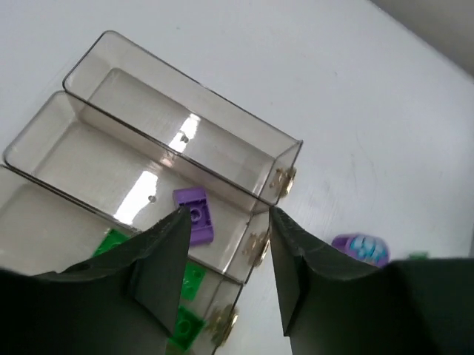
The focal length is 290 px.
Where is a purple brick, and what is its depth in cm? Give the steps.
Pixel: (193, 197)
Edge pixels: (188, 189), (199, 244)
Apparent size = sqrt((199 - 188)^2 + (244 - 189)^2) = 56 px
Real size ≈ 5.8 cm
Distance from the camera = focal length * real size / apparent size = 290 * 5.8 / 56 = 30.0 cm
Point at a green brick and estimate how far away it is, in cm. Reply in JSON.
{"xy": [195, 273], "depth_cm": 28.7}
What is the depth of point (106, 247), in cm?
27.5
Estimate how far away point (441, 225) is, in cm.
42.6
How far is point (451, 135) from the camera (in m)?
0.47
